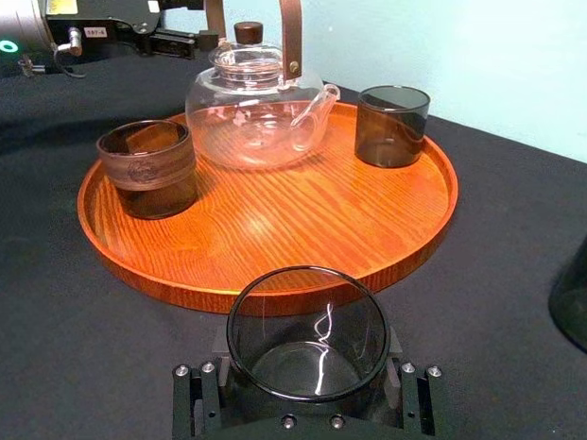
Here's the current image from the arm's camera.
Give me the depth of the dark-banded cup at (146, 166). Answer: 0.269 m
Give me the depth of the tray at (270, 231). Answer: 0.289 m
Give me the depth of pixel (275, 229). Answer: 0.291 m
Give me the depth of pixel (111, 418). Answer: 0.177 m
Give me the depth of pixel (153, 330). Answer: 0.218 m
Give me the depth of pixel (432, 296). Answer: 0.238 m
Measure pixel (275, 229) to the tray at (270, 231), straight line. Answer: 0.004 m
